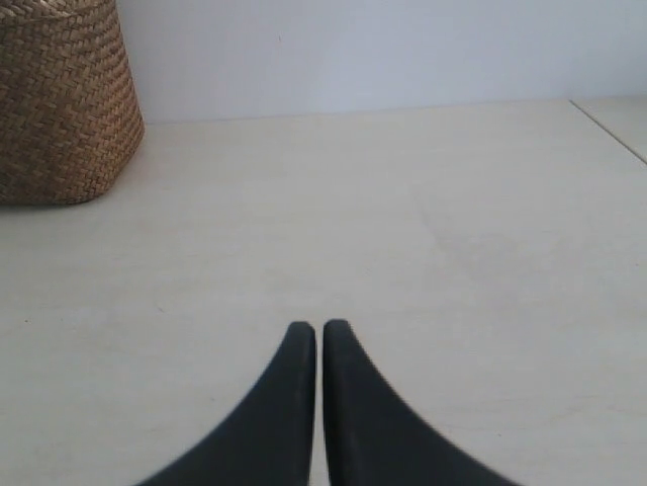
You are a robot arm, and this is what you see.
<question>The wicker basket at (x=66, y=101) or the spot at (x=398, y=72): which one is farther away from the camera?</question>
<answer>the spot at (x=398, y=72)</answer>
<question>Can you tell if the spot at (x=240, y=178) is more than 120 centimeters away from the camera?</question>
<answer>no</answer>
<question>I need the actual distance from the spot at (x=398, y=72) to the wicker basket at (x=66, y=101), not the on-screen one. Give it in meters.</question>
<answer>~0.391 meters</answer>
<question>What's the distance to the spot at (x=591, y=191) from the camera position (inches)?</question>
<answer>~19.1 inches</answer>
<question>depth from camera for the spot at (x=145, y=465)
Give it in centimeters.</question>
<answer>~27.4 centimeters</answer>
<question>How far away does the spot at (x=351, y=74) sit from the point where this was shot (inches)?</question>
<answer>~25.3 inches</answer>
